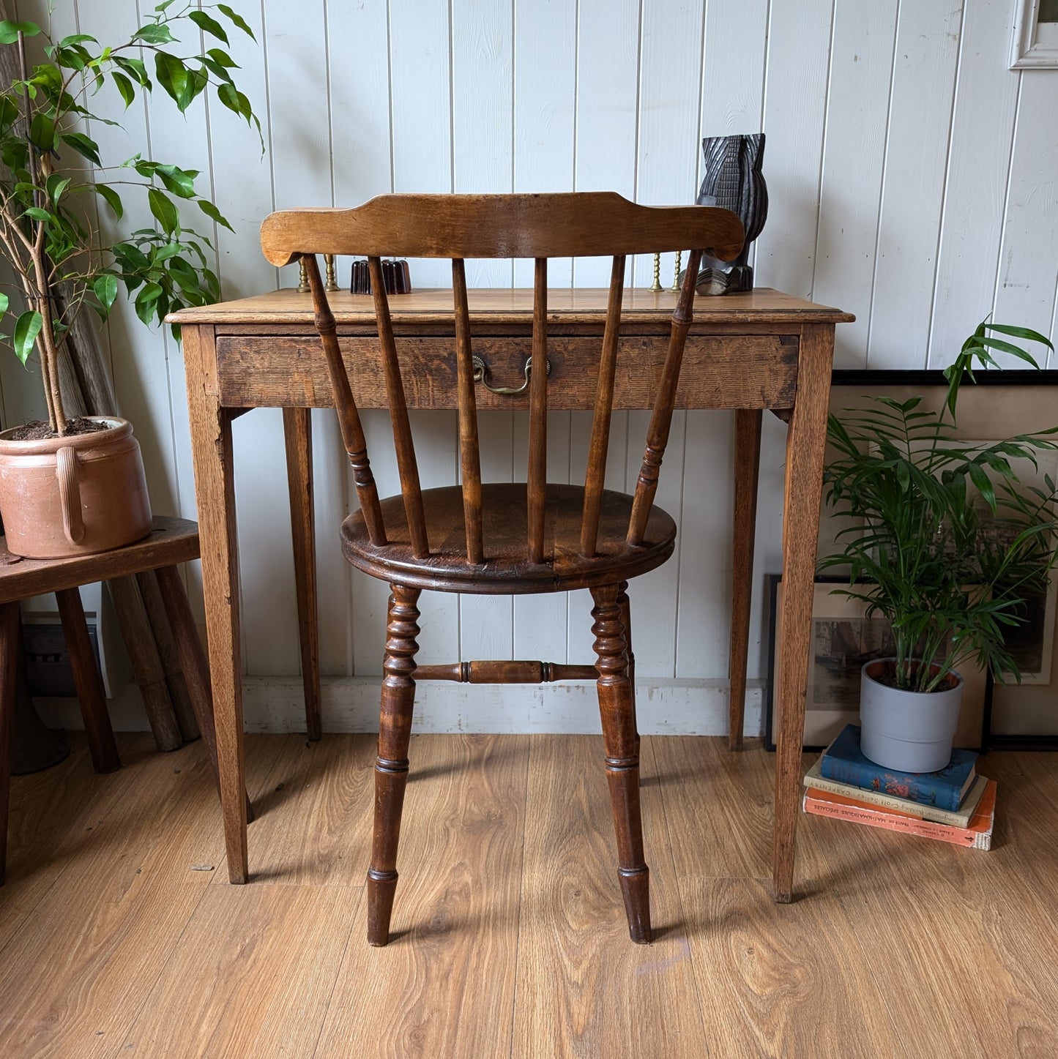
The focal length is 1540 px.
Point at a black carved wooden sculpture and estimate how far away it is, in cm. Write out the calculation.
Location: (738, 198)
Opposite edges: (723, 293), (738, 137)
Size in pixels = sqrt((738 - 723)**2 + (293 - 137)**2) = 157 px
Real size ~ 18.5 cm
Depth = focal length * real size / size in pixels = 1540 * 18.5 / 157 = 181.5 cm
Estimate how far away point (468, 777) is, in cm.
197.3
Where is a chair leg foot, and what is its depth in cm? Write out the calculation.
Location: (393, 760)
Opposite edges: (377, 944), (405, 588)
Size in pixels = sqrt((405 - 377)**2 + (944 - 588)**2) = 357 px
Real size ~ 37.1 cm
Depth = focal length * real size / size in pixels = 1540 * 37.1 / 357 = 160.0 cm
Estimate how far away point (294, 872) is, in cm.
176.7
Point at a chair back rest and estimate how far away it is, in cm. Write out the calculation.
Location: (502, 238)
Opposite edges: (315, 323), (688, 327)
Size in pixels = sqrt((688 - 315)**2 + (327 - 323)**2) = 373 px
Real size ~ 34.6 cm
Depth = focal length * real size / size in pixels = 1540 * 34.6 / 373 = 142.9 cm
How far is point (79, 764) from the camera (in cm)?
200.1
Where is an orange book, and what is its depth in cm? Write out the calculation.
Location: (906, 820)
Opposite edges: (802, 805), (991, 828)
Size in pixels = sqrt((991 - 802)**2 + (828 - 805)**2) = 190 px
Real size ~ 22.9 cm
Depth = focal length * real size / size in pixels = 1540 * 22.9 / 190 = 185.6 cm
